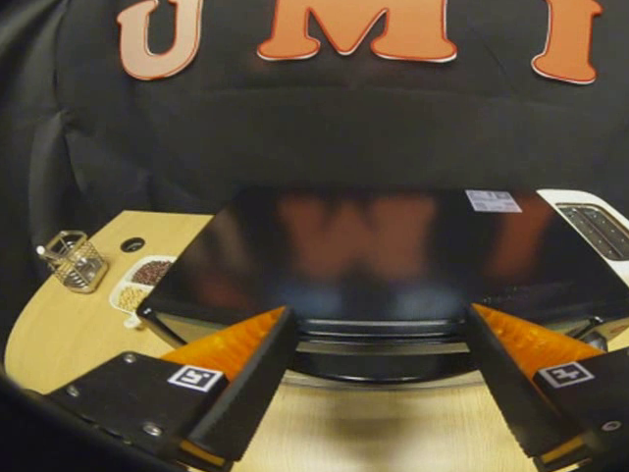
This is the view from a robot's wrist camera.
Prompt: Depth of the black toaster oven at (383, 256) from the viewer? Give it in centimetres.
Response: 21.1 centimetres

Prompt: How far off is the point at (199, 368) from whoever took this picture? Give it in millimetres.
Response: 91 millimetres

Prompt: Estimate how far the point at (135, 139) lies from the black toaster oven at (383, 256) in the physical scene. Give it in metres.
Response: 0.728 metres

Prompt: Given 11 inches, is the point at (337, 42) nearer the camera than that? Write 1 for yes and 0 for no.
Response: 0

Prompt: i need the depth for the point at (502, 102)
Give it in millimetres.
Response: 433 millimetres

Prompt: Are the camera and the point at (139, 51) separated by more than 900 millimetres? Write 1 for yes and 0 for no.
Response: 0

